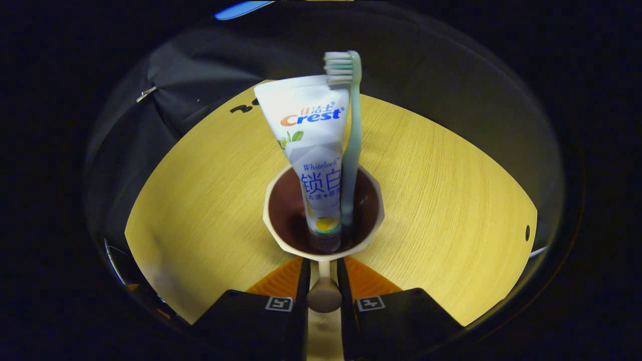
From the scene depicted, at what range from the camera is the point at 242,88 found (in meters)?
0.477

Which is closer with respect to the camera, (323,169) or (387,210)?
(323,169)

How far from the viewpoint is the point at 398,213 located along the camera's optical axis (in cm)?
23.5

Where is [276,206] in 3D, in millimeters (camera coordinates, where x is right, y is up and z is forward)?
(-35, -19, 122)

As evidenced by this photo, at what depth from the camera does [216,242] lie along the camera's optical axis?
0.716 feet

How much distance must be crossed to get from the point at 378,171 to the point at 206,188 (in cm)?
34.4

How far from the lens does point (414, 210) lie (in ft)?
0.770

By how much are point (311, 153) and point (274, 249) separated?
197 mm

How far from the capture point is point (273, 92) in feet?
0.209

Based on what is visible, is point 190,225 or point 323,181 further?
point 190,225

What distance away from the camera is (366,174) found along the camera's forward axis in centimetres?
11.6

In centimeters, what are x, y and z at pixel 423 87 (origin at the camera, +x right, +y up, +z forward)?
(22.7, 24.7, 24.2)

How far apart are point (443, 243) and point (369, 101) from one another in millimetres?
437

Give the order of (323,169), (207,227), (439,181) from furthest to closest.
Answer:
(439,181)
(207,227)
(323,169)

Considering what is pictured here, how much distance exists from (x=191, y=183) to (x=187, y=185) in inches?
0.66

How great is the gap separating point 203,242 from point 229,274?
3.30 inches

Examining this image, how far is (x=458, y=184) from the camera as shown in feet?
0.823

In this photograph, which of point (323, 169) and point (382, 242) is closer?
point (323, 169)

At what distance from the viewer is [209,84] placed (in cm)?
41.5

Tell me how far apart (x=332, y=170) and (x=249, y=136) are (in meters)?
0.336

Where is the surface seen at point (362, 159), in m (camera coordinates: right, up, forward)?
(0.077, 0.054, 0.290)

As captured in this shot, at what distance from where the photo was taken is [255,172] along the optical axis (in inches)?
11.31

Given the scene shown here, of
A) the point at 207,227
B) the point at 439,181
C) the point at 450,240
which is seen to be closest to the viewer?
the point at 450,240
